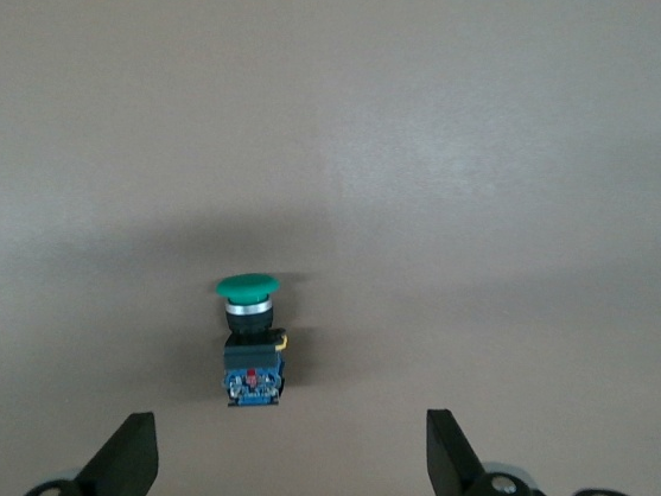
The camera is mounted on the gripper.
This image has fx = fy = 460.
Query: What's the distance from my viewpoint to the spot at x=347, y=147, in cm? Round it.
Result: about 29cm
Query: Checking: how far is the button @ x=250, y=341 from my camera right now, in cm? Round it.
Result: about 28cm
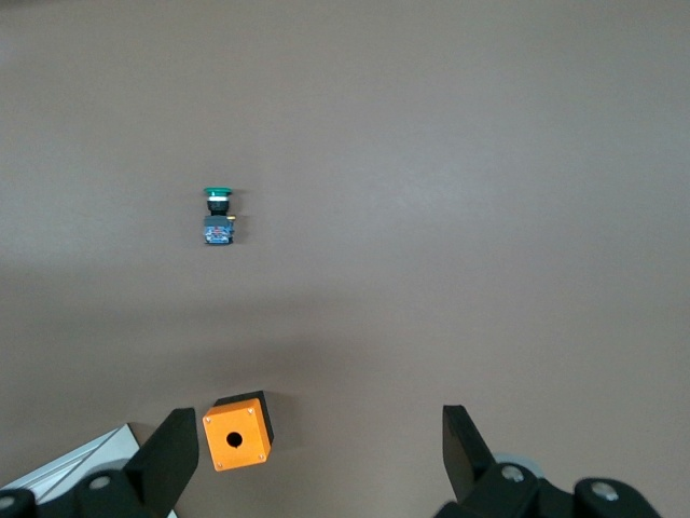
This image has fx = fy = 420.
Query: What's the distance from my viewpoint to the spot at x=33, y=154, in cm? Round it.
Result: about 59cm
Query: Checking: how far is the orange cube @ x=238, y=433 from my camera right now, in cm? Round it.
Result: about 56cm
